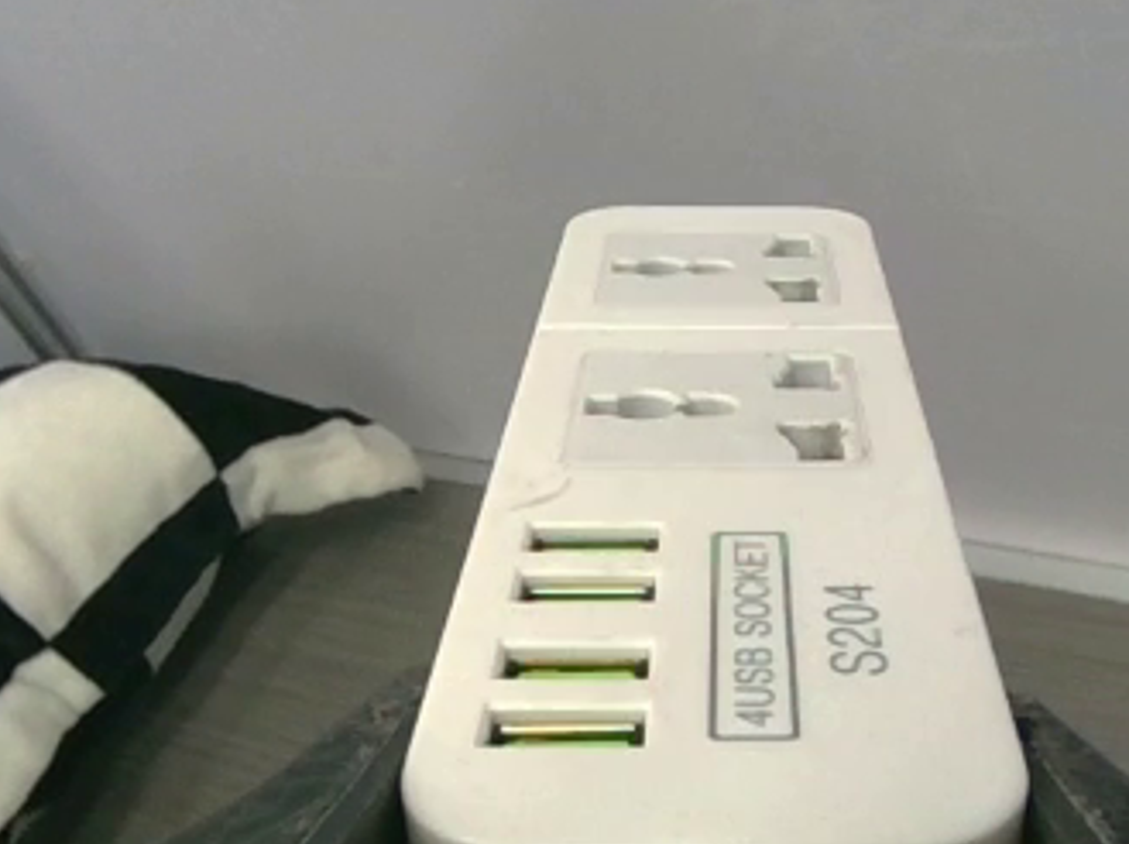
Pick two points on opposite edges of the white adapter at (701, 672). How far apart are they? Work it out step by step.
Physical span ≈ 4.8 cm
Edges: (434, 672), (996, 672)
Apparent span = 996 − 434 = 562 px
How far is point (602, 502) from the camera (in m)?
0.152
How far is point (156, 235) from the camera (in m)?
1.027
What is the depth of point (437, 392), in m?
1.022
